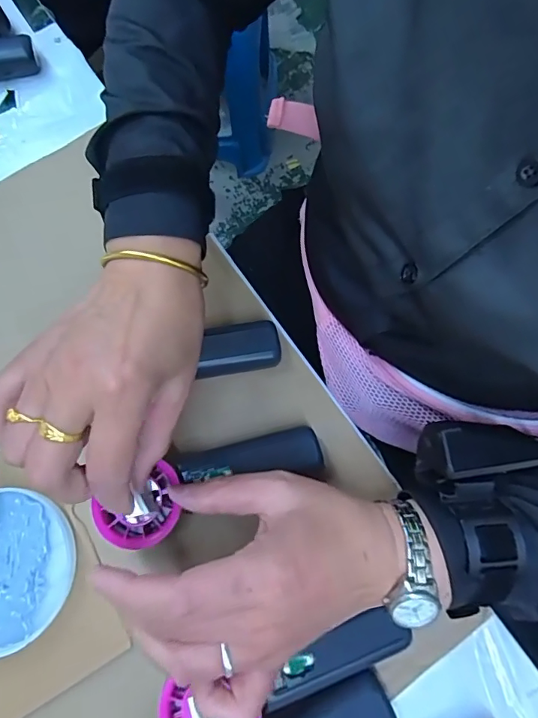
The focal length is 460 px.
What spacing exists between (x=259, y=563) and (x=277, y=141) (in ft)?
3.901

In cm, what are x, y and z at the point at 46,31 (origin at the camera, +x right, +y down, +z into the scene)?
(-24.1, -35.3, 43.7)

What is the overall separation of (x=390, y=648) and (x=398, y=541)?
0.086 metres

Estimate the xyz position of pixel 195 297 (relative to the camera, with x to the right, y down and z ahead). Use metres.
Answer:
(-0.043, -0.036, 0.260)

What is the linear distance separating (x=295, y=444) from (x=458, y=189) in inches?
7.95

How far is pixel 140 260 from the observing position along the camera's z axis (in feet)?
0.806

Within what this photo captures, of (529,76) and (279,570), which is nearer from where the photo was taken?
(529,76)

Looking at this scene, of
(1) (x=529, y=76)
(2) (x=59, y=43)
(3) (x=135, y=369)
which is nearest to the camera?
(1) (x=529, y=76)

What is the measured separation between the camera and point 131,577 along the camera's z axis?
9.26 inches

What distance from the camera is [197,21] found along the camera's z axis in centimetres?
25.1

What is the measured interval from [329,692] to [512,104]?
1.092 ft

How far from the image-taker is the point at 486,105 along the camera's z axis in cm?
18.1

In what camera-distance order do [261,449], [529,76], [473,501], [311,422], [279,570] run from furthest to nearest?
[311,422]
[261,449]
[473,501]
[279,570]
[529,76]

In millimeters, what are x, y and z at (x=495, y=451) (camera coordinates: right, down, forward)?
(137, 53, 308)

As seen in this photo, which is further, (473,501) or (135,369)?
(473,501)

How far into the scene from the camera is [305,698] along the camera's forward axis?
308 mm

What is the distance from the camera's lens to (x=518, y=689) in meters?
0.352

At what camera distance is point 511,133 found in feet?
0.599

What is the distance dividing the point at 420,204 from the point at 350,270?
0.133 m

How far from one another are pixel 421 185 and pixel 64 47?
43.7 cm

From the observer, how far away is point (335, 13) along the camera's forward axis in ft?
0.657

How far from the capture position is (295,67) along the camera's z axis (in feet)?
4.228

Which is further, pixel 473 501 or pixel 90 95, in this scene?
pixel 90 95
